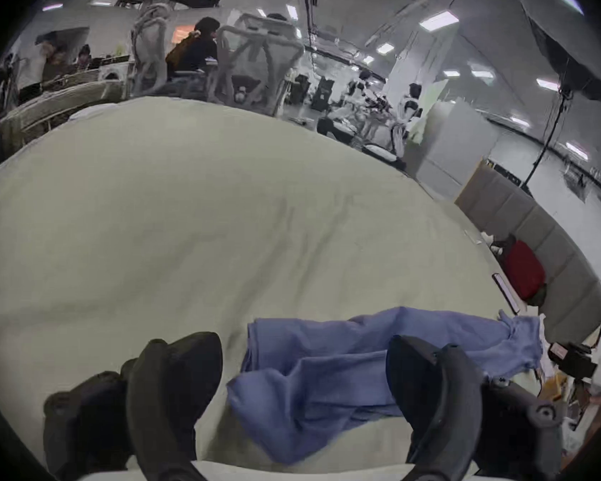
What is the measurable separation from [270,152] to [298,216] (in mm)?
249

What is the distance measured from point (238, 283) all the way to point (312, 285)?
0.072 m

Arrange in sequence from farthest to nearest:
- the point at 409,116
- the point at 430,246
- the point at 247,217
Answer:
the point at 409,116 > the point at 430,246 > the point at 247,217

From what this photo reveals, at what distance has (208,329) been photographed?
5.16 inches

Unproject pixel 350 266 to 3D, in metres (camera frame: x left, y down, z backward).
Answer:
(-0.062, 0.032, -0.242)

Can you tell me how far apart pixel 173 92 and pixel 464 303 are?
1.823 m

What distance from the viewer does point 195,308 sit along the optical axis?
0.456ft

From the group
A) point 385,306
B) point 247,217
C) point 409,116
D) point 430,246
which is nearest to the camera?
point 385,306

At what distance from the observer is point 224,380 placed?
0.109 meters

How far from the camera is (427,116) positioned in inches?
108.52

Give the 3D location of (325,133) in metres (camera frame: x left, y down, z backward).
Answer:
(-0.432, -1.912, -3.301)

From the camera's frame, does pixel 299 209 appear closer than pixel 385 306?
No

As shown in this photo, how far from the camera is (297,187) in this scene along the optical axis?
352 mm

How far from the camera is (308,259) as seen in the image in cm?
22.5

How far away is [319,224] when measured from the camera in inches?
11.23

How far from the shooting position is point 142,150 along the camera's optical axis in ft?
0.942

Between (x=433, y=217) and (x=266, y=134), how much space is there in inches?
23.47

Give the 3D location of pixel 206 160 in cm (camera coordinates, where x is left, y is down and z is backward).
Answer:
(17.0, -14.6, -32.4)

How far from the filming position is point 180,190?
23.8 centimetres

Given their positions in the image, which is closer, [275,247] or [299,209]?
[275,247]

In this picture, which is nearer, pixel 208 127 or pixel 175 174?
pixel 175 174

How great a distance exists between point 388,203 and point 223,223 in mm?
406

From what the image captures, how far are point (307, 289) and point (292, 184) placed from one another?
22.2 centimetres
